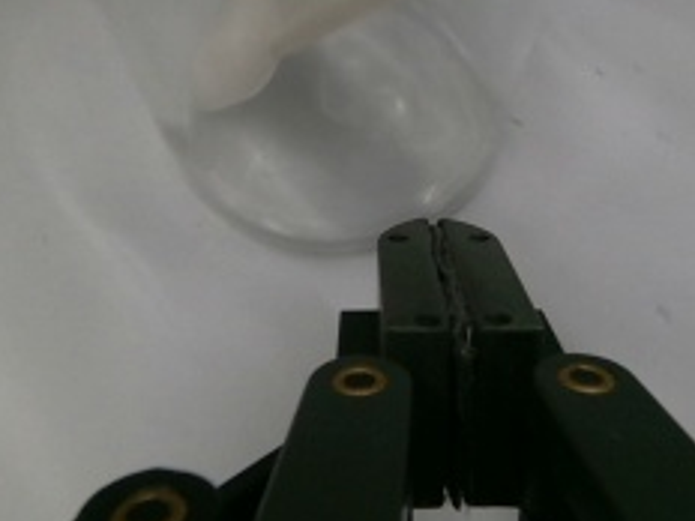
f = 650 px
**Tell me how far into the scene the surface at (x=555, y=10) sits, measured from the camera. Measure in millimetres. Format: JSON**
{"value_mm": 168}

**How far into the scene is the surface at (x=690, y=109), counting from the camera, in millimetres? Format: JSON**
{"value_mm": 154}

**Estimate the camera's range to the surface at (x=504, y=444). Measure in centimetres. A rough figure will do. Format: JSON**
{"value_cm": 8}

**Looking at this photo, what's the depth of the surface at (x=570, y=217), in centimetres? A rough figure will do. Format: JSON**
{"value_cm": 14}

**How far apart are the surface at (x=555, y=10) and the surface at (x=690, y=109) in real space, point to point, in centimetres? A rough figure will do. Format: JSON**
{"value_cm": 4}

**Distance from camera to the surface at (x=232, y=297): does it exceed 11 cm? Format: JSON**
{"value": true}

